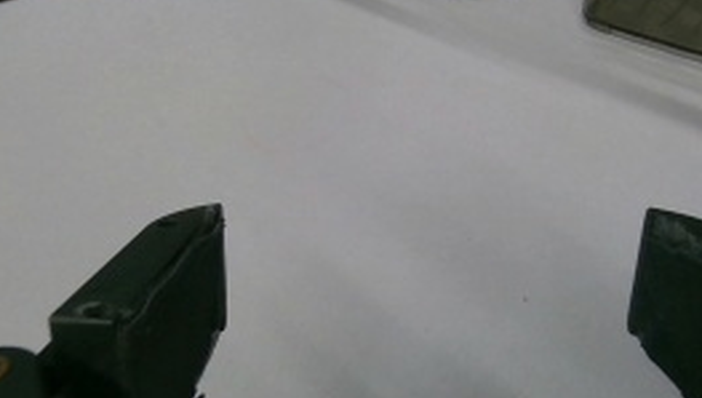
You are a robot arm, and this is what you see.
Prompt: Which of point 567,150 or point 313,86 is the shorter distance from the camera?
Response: Point 567,150

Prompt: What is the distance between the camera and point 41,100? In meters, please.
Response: 0.247 m

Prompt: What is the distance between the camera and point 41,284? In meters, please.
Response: 0.181 m

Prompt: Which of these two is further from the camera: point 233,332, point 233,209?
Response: Point 233,209

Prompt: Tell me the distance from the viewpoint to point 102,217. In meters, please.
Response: 0.194 m

